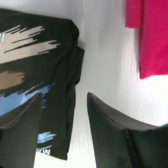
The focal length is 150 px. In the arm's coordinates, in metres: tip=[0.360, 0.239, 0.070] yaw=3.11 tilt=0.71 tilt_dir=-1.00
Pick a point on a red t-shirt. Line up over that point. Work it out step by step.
Red t-shirt: at (161, 33)
Going straight down, the gripper lands at: (84, 75)
Gap right in the image ≈ 0.081 m
Gap up in the image ≈ 0.058 m
Image right, in the arm's axes = (cos(yaw), sin(yaw)) = (cos(3.11), sin(3.11)) = (-1.000, 0.032)
Image up, in the arm's axes = (-sin(yaw), cos(yaw)) = (-0.032, -1.000)
Move = gap right * image right + gap up * image up = 0.081 * (-1.000, 0.032) + 0.058 * (-0.032, -1.000) = (-0.083, -0.055) m
Goal = tip + move = (0.360, 0.239) + (-0.083, -0.055) = (0.277, 0.184) m
Distance to move = sqrt((-0.083)^2 + (-0.055)^2) = 0.100 m
Lined up already (within 0.02 m)? 0.100 >= 0.02, so no
